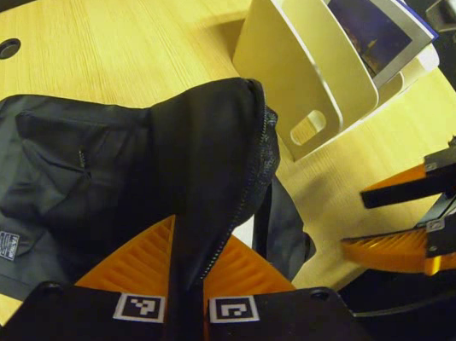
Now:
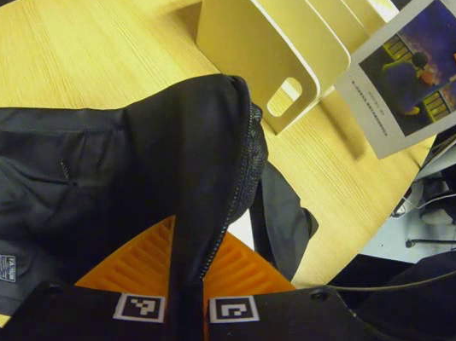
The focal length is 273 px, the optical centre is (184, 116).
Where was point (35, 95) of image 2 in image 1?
[69, 88]
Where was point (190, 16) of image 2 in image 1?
[231, 33]
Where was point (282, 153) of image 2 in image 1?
[295, 180]
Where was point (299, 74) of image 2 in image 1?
[325, 108]
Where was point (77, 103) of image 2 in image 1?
[108, 99]
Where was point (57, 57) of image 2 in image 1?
[96, 55]
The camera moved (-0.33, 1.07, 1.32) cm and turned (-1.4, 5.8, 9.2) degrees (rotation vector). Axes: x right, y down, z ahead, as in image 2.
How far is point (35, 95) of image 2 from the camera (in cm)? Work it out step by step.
Same point in image 1: (69, 88)
Lens distortion: too large to triangulate
Depth by eye ≈ 37.7 cm
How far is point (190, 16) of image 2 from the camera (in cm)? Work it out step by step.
Same point in image 1: (231, 33)
Lens distortion: too large to triangulate
Depth by eye ≈ 48.2 cm
